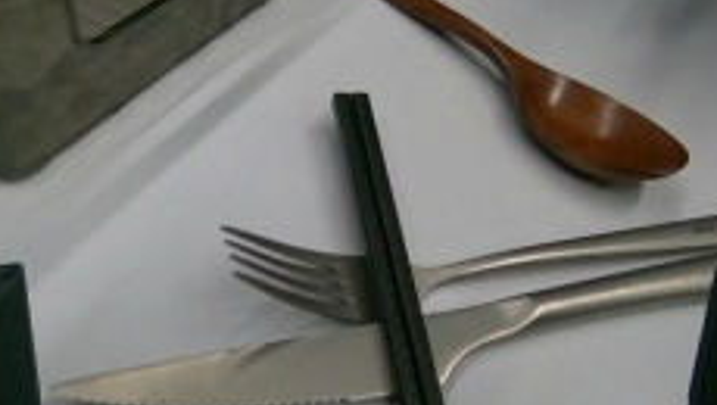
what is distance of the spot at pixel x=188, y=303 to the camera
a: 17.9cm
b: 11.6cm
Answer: a
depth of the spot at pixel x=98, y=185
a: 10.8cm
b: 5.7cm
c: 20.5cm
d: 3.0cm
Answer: c
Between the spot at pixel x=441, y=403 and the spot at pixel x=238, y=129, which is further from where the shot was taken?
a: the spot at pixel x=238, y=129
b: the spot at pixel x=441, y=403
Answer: a
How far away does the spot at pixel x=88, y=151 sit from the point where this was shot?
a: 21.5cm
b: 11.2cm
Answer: a
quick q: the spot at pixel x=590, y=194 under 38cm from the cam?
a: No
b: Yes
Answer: b
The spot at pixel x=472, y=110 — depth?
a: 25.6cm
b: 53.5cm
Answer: a
